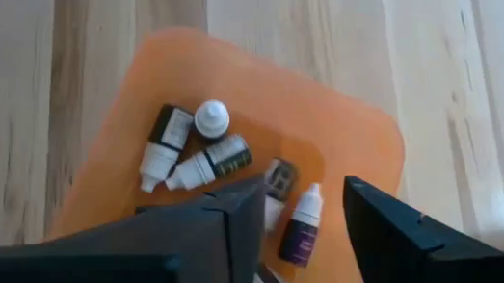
**Left or right: in which direction does the bottle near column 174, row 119 need to move to be horizontally centred, with the camera kept still?
a. right b. left**
a

**Quick question: if the gripper goes left, does it move away from the cap near column 211, row 119?
a. No b. Yes**
a

**Will the fingertips go beyond the bottle if the gripper is pushed forward 3 cm?
a. No b. Yes**
a

**do the fingertips overshoot the cap near column 211, row 119 when the gripper goes 10 cm forward?
a. Yes b. No**
a

